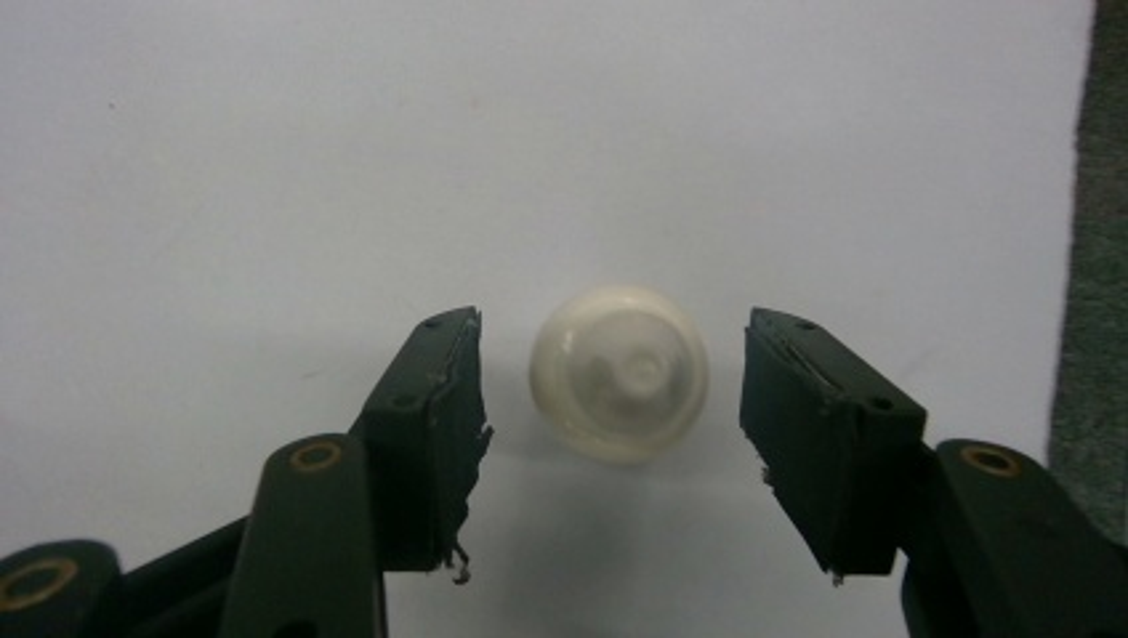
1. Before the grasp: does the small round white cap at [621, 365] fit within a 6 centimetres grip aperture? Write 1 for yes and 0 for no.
1
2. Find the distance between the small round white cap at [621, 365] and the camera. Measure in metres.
0.148 metres
